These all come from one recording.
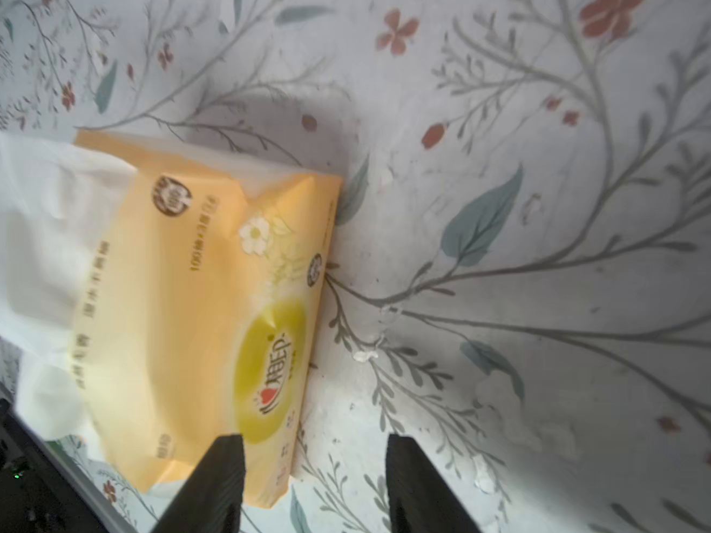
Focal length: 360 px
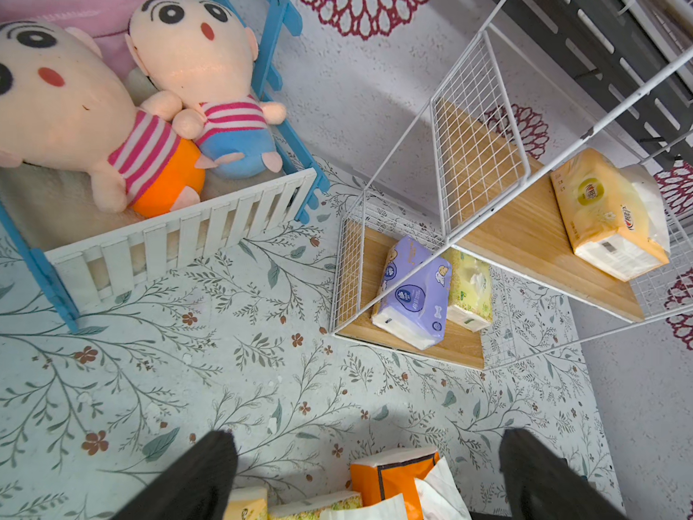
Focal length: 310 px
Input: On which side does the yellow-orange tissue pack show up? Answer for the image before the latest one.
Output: left
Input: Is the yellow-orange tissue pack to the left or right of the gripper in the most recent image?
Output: right
